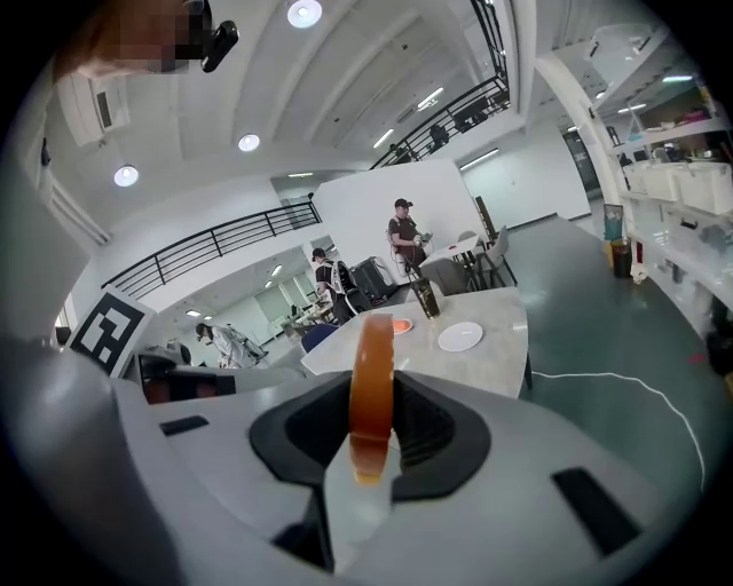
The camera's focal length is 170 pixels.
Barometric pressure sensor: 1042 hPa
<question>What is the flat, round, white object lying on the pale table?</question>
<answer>It is a plate.</answer>
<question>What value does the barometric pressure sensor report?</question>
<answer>The barometric pressure sensor reports 1042 hPa.</answer>
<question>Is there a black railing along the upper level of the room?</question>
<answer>Yes, a black railing runs along the upper level.</answer>
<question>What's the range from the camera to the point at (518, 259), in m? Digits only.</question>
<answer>2.42</answer>
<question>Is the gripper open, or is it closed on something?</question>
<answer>The gripper is closed on an orange-brown object.</answer>
